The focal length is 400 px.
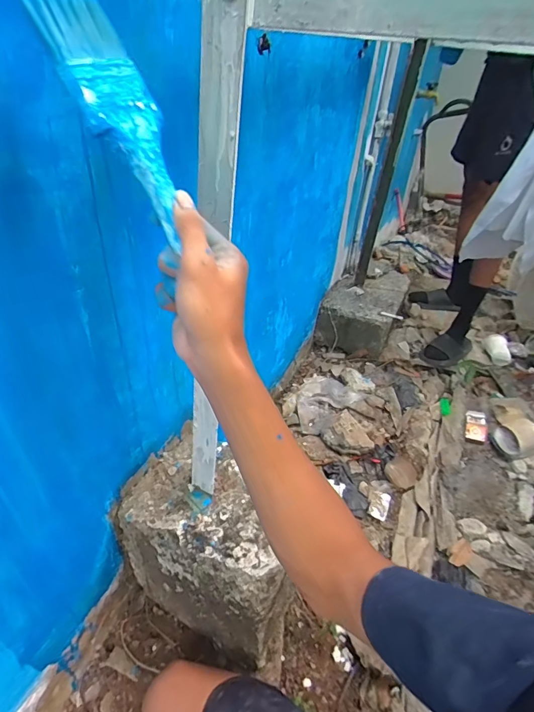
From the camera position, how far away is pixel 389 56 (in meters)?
1.232

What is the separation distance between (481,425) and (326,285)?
689 mm

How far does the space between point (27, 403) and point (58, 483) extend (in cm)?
14.2

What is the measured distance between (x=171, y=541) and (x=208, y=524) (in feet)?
0.193

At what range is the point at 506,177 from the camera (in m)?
1.212

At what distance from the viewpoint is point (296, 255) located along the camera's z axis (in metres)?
1.039

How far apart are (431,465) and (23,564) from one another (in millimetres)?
1019

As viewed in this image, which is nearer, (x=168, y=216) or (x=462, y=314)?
(x=168, y=216)

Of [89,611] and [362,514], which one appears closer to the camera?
[89,611]

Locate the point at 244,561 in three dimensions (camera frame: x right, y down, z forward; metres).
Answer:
(-0.033, 0.295, 0.570)

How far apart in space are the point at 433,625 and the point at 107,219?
47.1 centimetres

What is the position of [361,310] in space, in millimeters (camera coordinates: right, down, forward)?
(336, -162, 1417)

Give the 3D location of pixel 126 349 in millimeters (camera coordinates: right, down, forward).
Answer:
(-191, -9, 541)

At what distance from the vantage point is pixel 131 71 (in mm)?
287

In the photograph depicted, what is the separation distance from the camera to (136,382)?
1.929 feet

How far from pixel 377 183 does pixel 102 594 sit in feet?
4.526

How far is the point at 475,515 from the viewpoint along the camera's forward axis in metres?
1.058

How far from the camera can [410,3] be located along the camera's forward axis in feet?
0.856

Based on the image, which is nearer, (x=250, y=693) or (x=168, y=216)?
(x=168, y=216)

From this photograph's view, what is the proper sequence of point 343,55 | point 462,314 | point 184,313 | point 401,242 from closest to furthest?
point 184,313 < point 343,55 < point 462,314 < point 401,242

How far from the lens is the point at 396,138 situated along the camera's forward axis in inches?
49.52

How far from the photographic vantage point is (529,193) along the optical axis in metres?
1.115

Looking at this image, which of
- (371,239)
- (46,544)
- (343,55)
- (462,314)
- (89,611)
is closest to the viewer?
(46,544)
